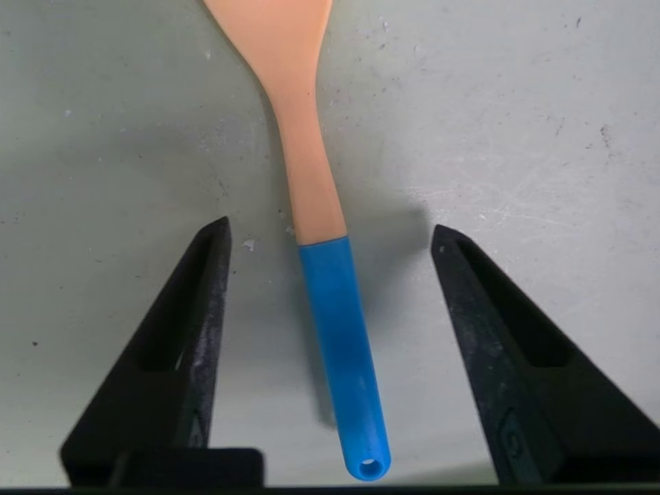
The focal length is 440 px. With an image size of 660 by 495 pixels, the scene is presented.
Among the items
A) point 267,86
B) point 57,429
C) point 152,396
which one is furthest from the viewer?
point 57,429

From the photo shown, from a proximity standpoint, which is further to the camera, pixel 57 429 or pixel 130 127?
pixel 57 429

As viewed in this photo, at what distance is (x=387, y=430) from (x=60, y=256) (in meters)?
0.12

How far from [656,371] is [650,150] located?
7.7 cm

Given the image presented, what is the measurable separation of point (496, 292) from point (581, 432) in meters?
0.04

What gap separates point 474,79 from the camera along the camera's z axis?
0.412 ft

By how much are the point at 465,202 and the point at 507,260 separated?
0.02m

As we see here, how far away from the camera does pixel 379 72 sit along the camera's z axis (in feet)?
0.40

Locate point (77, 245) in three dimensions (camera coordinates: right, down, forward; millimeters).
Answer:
(-75, -1, 125)

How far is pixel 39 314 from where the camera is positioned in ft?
0.42

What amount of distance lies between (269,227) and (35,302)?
76 mm

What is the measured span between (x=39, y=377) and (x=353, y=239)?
0.361 ft

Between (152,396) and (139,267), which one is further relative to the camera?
(139,267)

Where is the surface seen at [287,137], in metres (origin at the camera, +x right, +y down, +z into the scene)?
(-0.012, -0.029, 0.117)

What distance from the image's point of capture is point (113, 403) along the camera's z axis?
7.3 centimetres

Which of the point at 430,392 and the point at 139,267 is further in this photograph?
the point at 430,392

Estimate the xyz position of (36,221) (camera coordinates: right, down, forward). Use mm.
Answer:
(-86, -8, 122)

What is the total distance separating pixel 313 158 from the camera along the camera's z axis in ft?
0.39

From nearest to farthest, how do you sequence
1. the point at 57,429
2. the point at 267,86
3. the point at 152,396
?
the point at 152,396 → the point at 267,86 → the point at 57,429

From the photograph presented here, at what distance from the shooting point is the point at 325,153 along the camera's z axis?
0.12 metres

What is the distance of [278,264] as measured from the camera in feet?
0.44

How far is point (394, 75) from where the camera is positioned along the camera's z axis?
12.3 cm

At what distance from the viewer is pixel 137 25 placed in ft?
0.37
